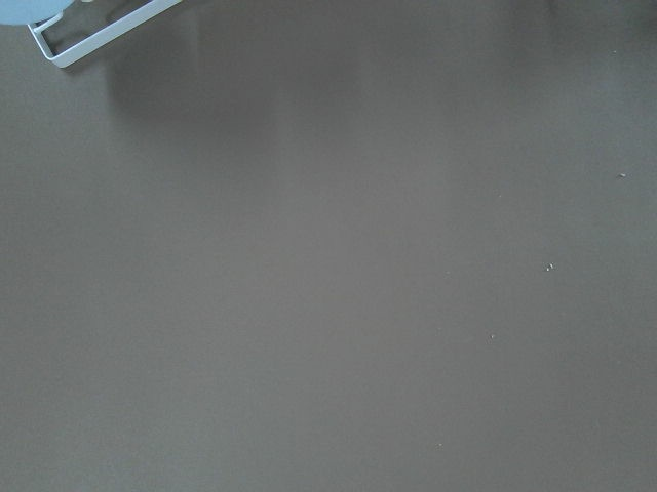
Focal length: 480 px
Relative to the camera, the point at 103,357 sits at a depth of 13.3 inches.
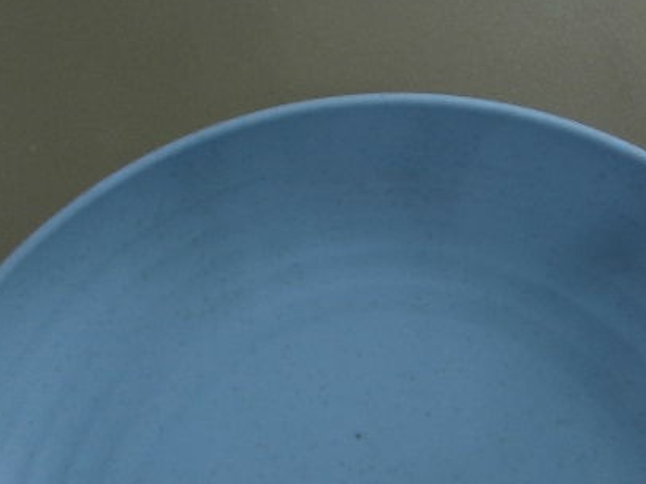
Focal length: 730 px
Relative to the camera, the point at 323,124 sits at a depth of 6.3 inches.
